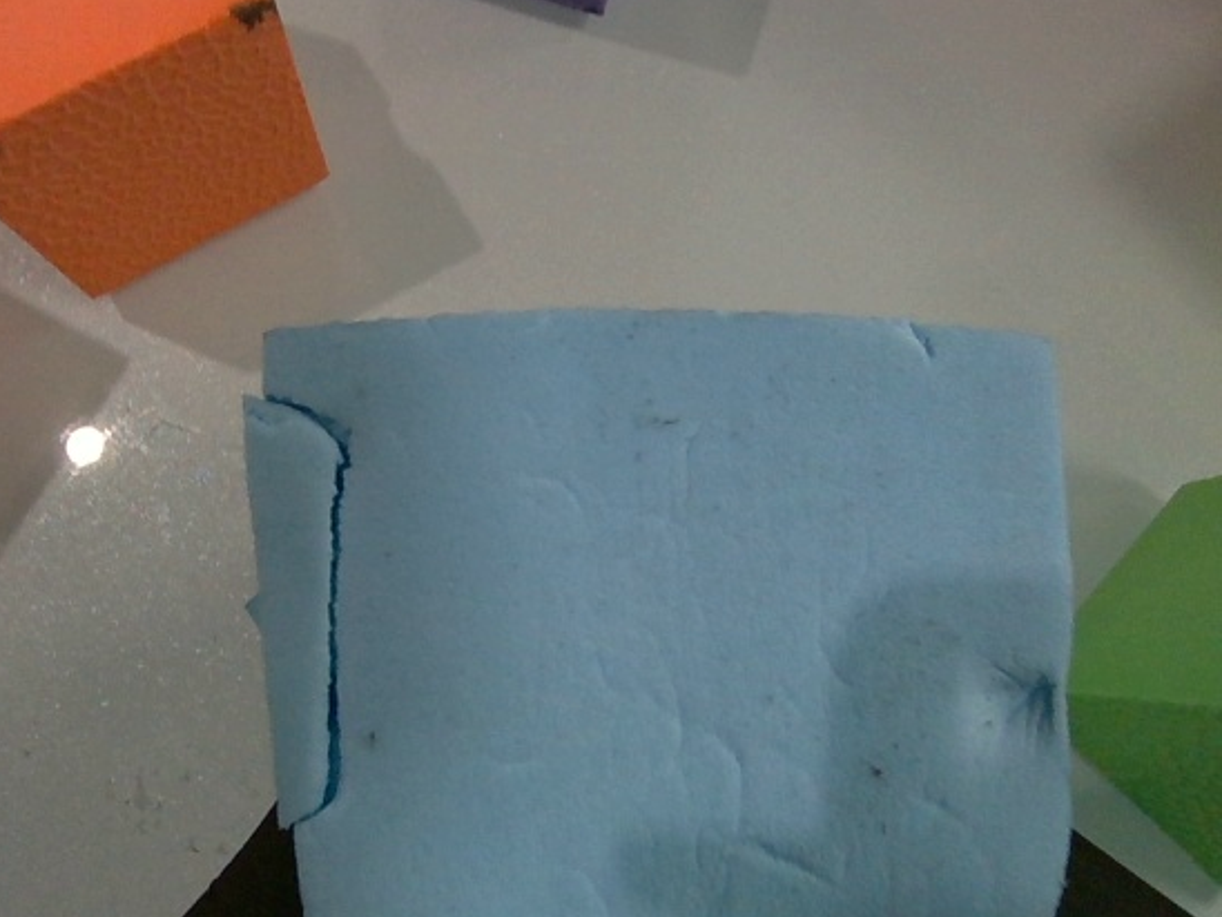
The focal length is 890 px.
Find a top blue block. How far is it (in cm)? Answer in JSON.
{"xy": [687, 619], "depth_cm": 6.2}
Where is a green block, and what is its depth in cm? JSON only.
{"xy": [1162, 661], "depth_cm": 14.9}
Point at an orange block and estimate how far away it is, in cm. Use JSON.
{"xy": [108, 81], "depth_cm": 14.1}
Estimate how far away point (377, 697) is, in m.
0.06
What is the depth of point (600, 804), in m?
0.06
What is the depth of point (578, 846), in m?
0.06
